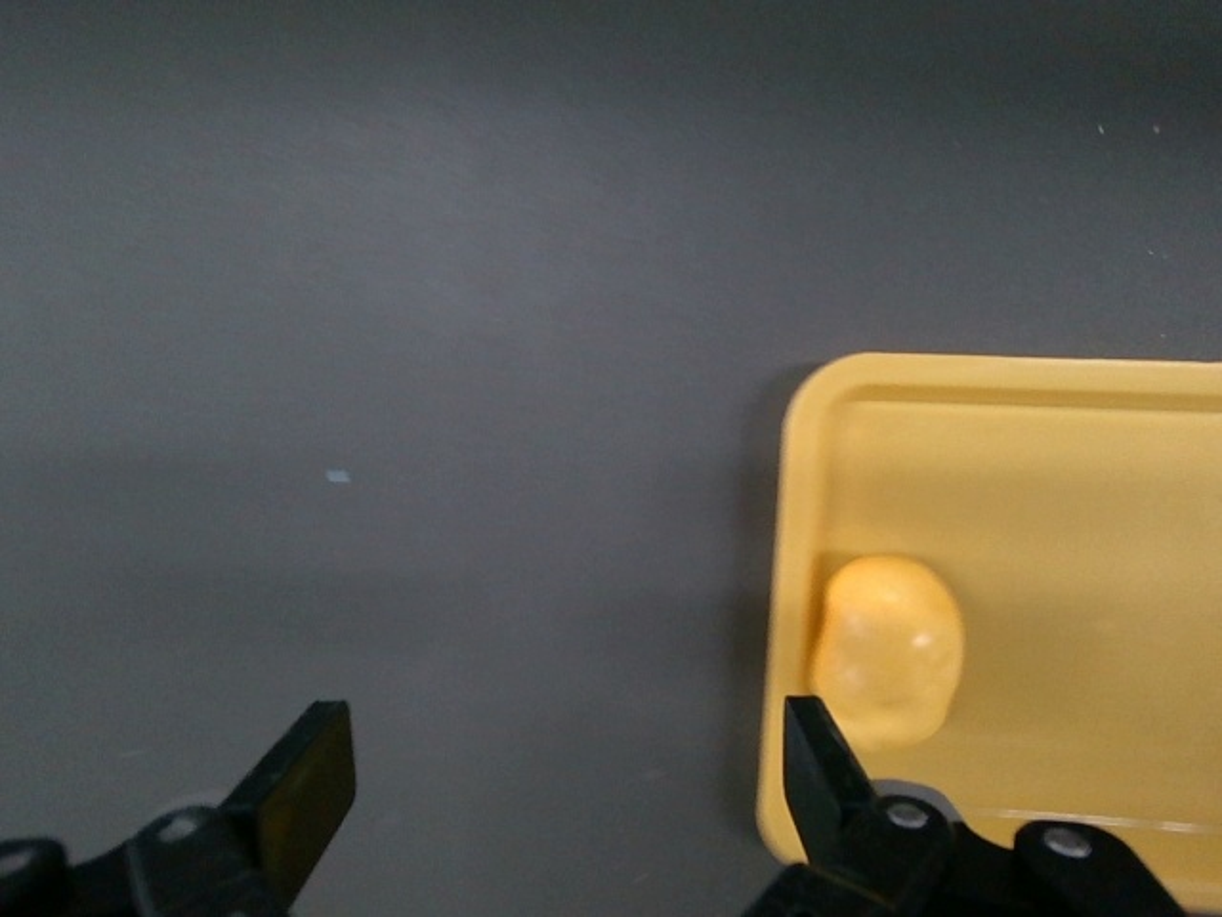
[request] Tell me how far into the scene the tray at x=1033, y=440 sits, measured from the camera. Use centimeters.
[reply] It's 35.3 cm away.
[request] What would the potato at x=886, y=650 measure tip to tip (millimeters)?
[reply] around 90 mm
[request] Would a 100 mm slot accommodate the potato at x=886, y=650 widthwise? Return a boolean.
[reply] true
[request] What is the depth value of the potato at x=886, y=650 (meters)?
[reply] Looks like 0.325 m.
